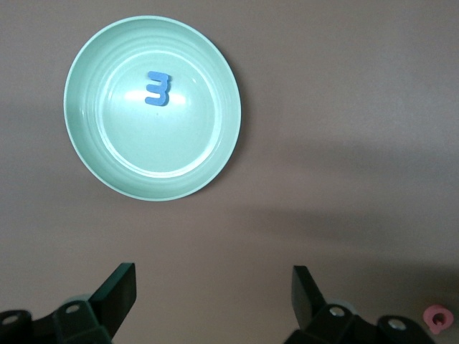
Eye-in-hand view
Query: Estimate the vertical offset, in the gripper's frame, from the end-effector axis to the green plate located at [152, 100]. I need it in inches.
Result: 5.3 inches up
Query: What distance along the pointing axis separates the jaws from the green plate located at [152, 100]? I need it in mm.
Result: 166 millimeters
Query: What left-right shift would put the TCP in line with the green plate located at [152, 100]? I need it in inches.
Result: 3.2 inches left
